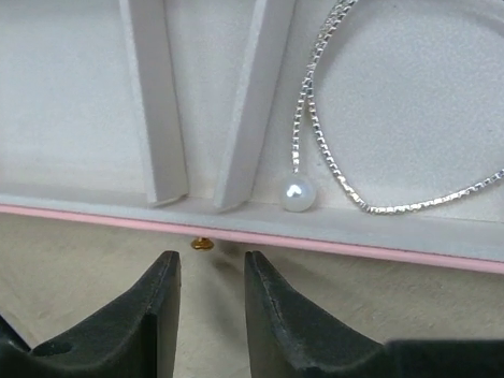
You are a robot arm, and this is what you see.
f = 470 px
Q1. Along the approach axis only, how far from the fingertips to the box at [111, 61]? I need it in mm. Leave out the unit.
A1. 63

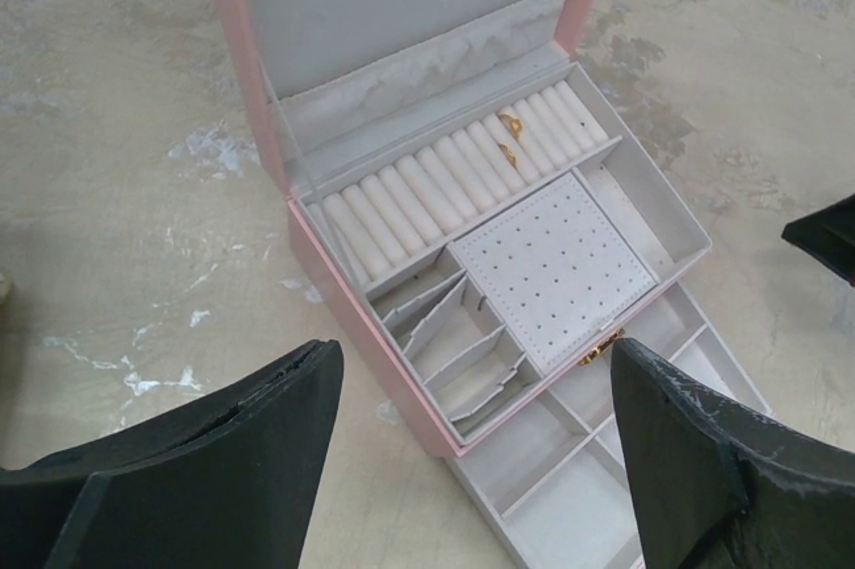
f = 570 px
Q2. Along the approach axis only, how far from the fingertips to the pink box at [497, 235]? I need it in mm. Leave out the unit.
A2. 167

